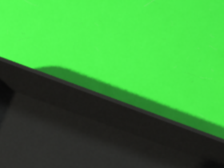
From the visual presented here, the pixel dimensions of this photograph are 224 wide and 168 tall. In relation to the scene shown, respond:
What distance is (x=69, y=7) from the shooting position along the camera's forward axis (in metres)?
0.353

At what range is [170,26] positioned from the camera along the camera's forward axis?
1.264 ft

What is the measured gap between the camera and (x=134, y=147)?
12.05 inches

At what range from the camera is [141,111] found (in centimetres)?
27.2

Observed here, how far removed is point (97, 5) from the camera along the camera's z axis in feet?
1.200
